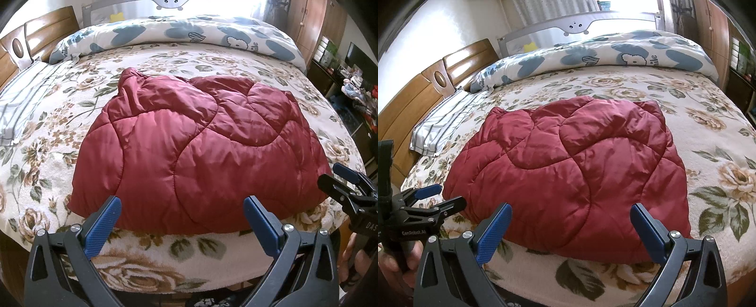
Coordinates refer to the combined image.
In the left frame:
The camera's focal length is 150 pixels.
| camera-to-red jacket near x=195, y=154 distance | 17.4 centimeters |
| the surface at x=122, y=154 z-depth | 17.0 centimeters |
| the surface at x=230, y=63 distance from lens | 55.5 centimeters |
| the surface at x=267, y=172 distance from lens | 16.6 centimeters |
| real distance the surface at x=122, y=246 to the surface at x=122, y=154 | 14.6 centimeters |
| distance between the surface at x=165, y=178 and the red jacket near x=195, y=154 | 4.7 centimeters |
| camera depth of the surface at x=165, y=178 | 15.9 centimeters |
| the surface at x=93, y=120 distance from lens | 34.4 centimeters |
